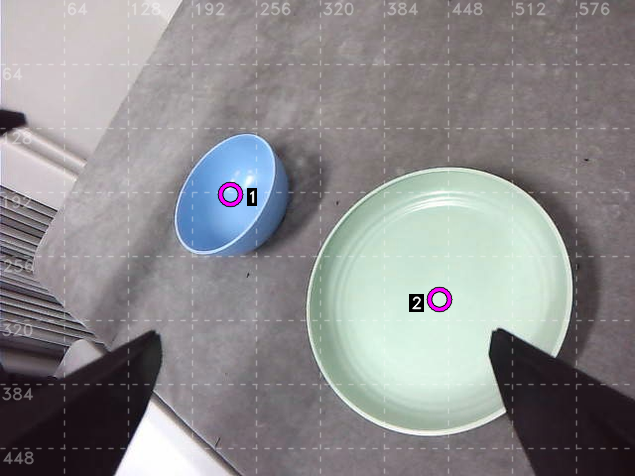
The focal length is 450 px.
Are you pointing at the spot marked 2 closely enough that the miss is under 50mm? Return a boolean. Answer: False
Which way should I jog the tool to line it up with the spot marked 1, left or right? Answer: Left.
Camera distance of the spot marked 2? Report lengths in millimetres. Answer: About 341mm.
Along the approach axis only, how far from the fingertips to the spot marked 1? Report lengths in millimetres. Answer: About 389mm.
